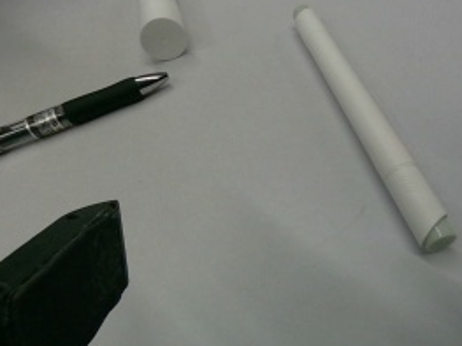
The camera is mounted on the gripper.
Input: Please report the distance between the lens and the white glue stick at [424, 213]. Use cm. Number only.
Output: 12.2
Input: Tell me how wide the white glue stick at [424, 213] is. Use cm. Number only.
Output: 1.3
